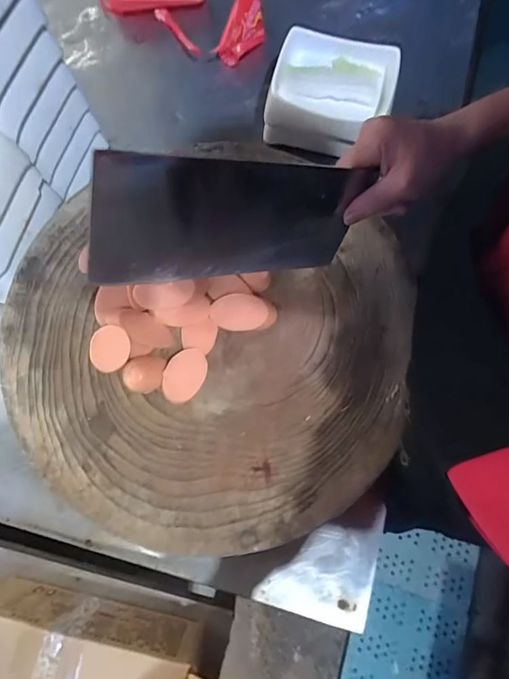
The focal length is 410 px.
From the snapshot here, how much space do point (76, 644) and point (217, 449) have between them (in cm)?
19.3

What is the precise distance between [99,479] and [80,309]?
16.2cm

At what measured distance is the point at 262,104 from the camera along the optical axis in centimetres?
57.4

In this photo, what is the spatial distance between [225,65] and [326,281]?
382 millimetres

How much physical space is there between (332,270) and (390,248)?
65 mm

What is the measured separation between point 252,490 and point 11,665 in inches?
9.53

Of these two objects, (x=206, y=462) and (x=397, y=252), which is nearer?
(x=206, y=462)

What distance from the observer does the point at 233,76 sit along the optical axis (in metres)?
0.58

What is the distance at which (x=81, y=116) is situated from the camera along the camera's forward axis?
0.48 meters

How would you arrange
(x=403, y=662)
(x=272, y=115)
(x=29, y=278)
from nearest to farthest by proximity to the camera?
(x=29, y=278)
(x=272, y=115)
(x=403, y=662)

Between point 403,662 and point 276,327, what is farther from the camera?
point 403,662

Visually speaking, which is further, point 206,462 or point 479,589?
point 479,589

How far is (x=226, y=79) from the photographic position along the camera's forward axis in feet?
1.90

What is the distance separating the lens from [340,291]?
41.1 cm

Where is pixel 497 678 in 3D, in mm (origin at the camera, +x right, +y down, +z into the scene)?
(594, 828, 1010)

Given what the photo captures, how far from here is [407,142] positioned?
0.32 m

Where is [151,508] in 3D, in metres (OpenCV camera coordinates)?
(-0.090, 0.148, 0.361)

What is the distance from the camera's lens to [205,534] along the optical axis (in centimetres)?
35.6

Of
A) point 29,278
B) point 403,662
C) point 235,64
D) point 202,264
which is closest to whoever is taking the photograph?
point 202,264

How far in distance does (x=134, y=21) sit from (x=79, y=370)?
533 mm

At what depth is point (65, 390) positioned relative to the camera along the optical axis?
38.9cm

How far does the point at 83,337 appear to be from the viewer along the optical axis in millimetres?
401

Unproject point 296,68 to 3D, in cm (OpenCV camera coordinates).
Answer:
(5.3, -33.9, 51.9)
